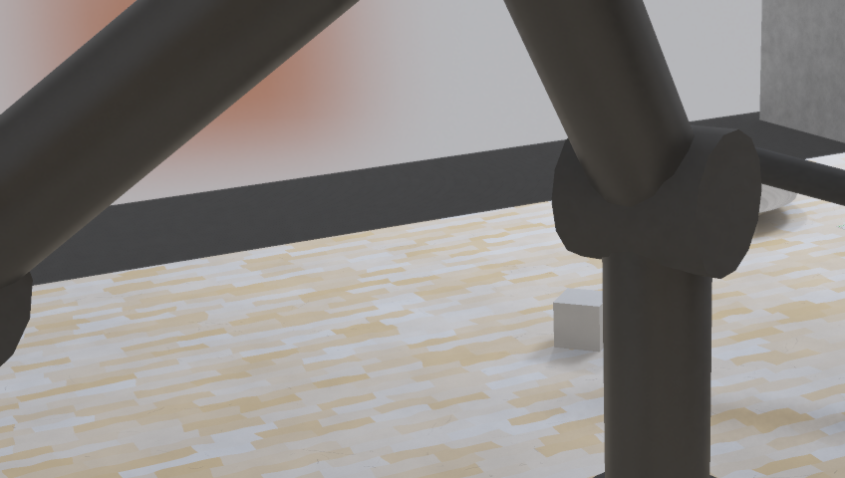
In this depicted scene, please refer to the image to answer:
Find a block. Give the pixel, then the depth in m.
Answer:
(579, 320), 0.909 m

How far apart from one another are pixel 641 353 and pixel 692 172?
8.6 centimetres

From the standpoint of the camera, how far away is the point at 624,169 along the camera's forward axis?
1.787 feet

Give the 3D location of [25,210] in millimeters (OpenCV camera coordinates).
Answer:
(-134, -10, 456)

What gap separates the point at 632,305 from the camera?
580mm

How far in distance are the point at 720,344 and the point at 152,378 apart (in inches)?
15.04

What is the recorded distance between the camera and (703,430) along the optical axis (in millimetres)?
600

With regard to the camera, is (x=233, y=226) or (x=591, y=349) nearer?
(x=591, y=349)

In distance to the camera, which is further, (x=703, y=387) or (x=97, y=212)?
(x=703, y=387)

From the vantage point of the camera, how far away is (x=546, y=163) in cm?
552.9

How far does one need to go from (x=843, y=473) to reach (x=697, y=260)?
0.23 m

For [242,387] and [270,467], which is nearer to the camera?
[270,467]

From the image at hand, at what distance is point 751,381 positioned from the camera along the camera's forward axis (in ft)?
2.78

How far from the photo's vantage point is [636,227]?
0.56m

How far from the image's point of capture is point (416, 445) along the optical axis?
0.78m

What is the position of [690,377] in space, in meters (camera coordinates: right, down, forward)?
(0.116, 0.060, 0.588)

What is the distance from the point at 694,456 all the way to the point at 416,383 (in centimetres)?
29.9

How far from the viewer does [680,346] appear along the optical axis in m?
0.58
